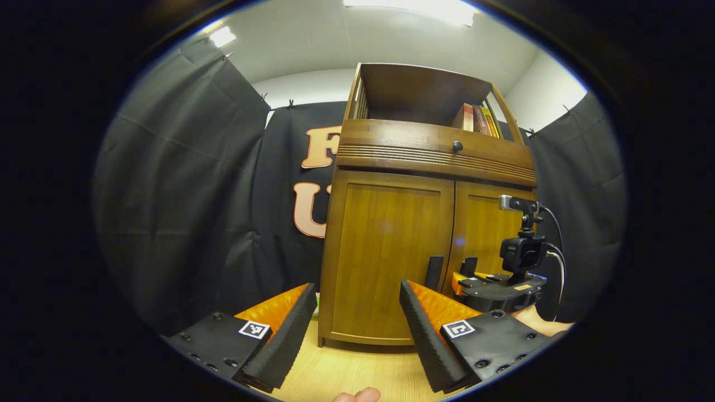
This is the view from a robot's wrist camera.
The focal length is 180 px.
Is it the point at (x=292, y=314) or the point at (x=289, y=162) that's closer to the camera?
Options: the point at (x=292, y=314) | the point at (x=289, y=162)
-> the point at (x=292, y=314)
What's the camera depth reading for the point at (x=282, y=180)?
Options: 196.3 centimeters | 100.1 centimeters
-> 100.1 centimeters
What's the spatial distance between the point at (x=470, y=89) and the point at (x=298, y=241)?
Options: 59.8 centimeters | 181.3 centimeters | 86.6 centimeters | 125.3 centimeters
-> 125.3 centimeters
